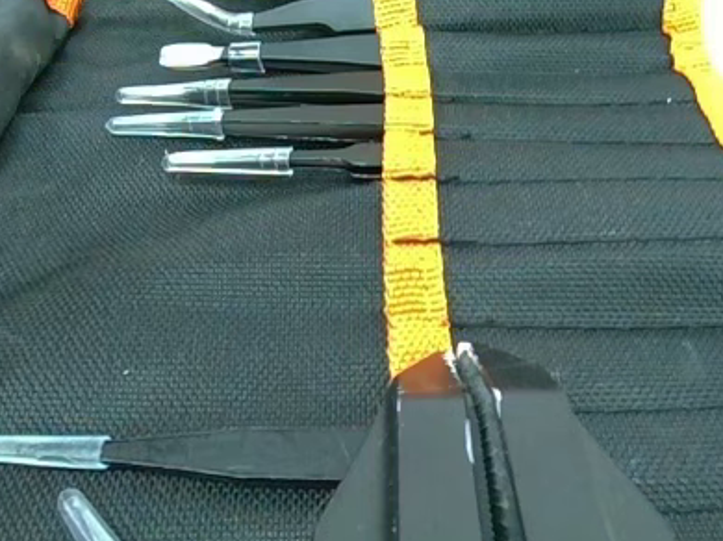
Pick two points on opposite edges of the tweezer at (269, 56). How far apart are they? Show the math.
True span ~ 5.1 cm
Opposite edges: (160, 62), (378, 51)
Span in pixels = sqrt((378 - 160)**2 + (62 - 51)**2) = 218 px
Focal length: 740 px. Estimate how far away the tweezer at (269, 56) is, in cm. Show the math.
Distance from the camera = focal length * true span / span in pixels = 740 * 5.1 / 218 = 17.3 cm
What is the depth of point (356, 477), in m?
0.07
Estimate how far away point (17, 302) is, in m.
0.12
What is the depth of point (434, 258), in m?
0.12
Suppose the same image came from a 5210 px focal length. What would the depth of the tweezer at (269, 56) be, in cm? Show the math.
Distance from the camera = focal length * true span / span in pixels = 5210 * 5.1 / 218 = 121.9 cm
